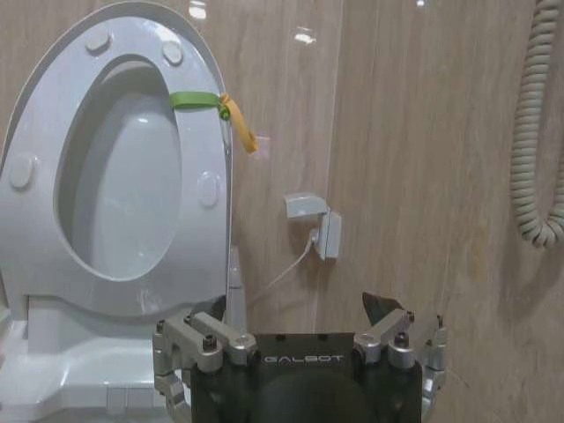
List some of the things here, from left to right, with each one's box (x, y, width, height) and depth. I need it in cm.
white toilet: [0, 3, 244, 419]; 55.9 cm
green strap: [169, 92, 61, 29]; 51.4 cm

